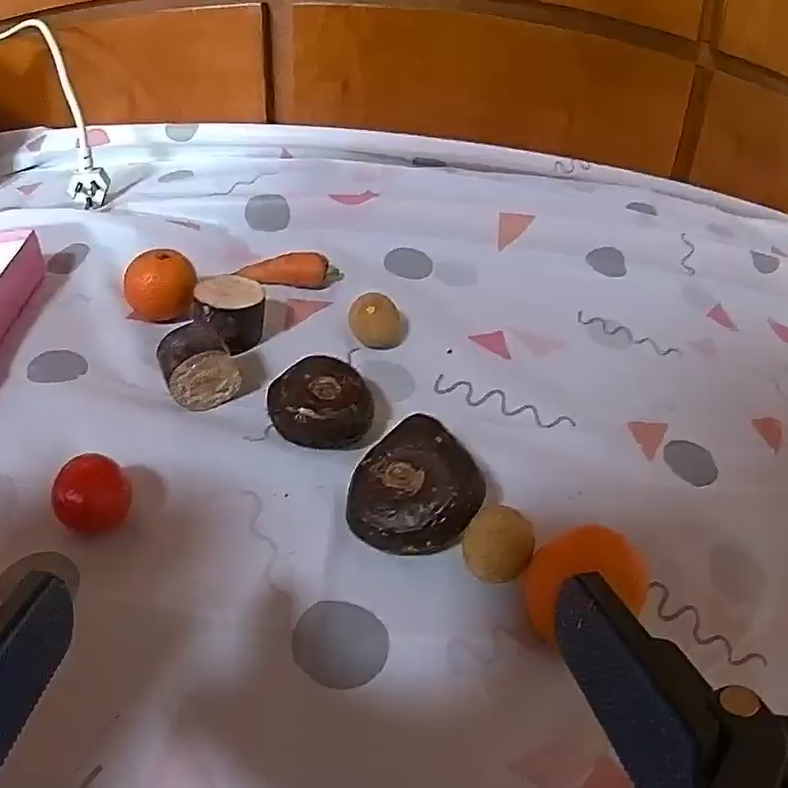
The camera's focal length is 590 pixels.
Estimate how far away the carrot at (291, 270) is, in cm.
33.6
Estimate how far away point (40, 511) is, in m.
0.206
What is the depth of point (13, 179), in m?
0.488
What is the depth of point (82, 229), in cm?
36.2
